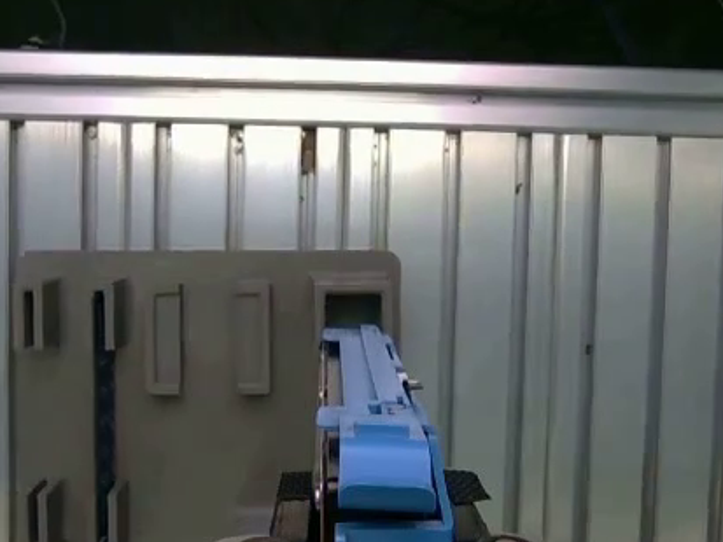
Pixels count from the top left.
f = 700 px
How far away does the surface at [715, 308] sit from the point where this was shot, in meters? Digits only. 0.403
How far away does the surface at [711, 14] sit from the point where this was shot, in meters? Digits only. 1.219
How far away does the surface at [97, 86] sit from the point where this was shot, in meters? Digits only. 0.368
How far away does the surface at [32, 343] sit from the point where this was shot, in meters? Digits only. 0.351
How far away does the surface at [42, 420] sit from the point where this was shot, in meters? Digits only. 0.373
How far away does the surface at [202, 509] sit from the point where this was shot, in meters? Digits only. 0.382
